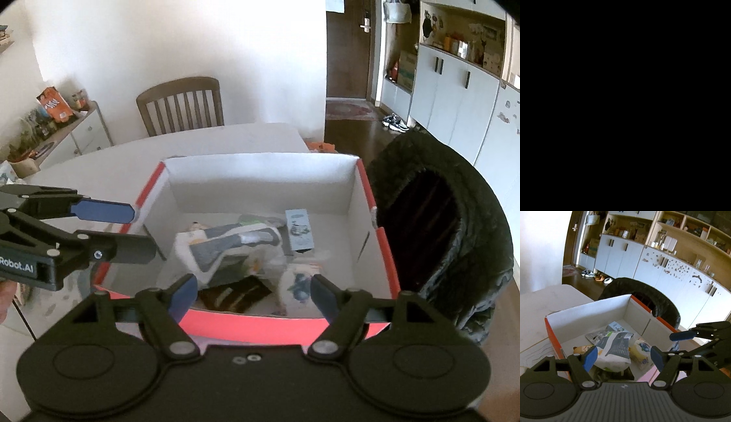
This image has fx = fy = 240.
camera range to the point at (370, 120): 88.9 in
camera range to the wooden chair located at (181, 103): 45.2 in
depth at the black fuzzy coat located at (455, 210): 13.8 in
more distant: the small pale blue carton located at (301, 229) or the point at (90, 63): The point at (90, 63)
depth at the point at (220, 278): 10.1 in
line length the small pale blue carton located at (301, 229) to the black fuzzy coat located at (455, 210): 13.0 in
